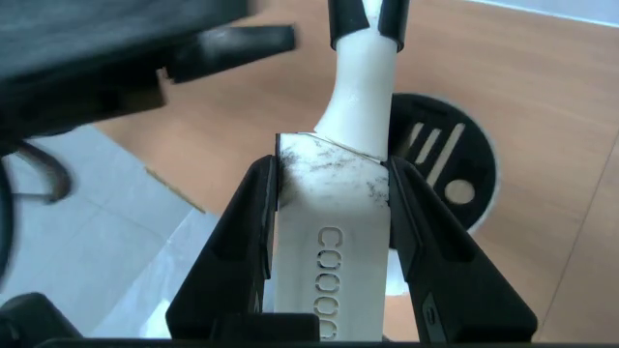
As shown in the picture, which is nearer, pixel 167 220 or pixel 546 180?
pixel 546 180

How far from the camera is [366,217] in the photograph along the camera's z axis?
0.13 metres

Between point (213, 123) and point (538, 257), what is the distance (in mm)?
572

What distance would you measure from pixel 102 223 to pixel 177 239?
0.38 metres

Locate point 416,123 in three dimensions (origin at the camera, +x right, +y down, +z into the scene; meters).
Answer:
(0.097, -0.044, 0.280)

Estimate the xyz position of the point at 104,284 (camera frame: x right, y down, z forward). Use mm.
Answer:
(-811, 452, 1261)

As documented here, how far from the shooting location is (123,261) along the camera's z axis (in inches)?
50.61

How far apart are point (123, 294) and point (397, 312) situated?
4.524 feet

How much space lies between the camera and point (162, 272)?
1.42m

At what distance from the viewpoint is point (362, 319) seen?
135mm

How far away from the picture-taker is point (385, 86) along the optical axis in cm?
13.2

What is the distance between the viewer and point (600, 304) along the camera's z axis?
1.212 ft

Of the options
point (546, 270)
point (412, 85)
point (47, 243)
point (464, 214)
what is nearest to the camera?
point (464, 214)

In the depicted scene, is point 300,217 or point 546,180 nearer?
point 300,217

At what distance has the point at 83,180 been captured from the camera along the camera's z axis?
1.02 metres

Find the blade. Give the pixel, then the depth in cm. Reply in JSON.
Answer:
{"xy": [333, 241], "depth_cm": 13.2}

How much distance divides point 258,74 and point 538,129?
20.25 inches

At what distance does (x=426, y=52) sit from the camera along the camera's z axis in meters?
0.61
